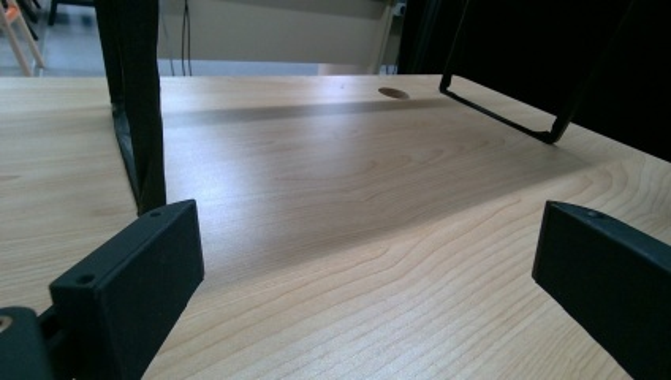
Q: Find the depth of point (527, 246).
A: Approximately 23.7 cm.
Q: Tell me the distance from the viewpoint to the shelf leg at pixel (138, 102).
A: I'd estimate 15.6 cm.
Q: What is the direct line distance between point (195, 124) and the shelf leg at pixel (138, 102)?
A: It's about 16.6 cm.
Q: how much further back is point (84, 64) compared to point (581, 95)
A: Something like 164.4 cm.
